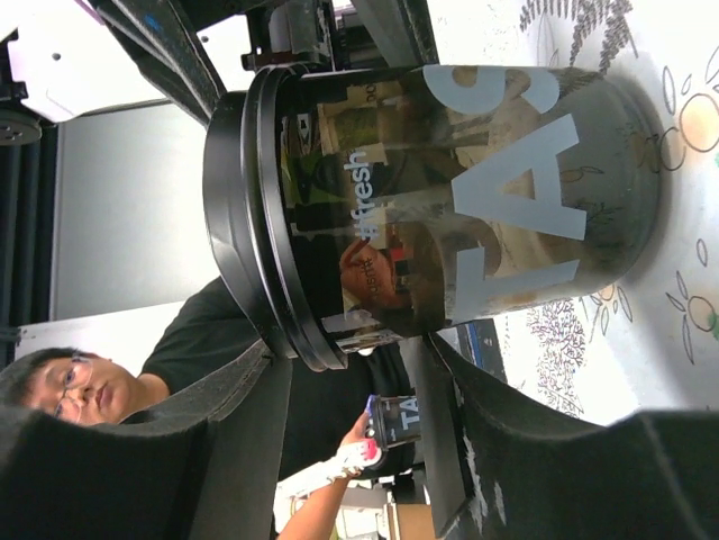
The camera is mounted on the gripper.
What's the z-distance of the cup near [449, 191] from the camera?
4 in
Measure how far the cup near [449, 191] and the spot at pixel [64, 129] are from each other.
148 in
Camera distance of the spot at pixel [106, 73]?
14 in
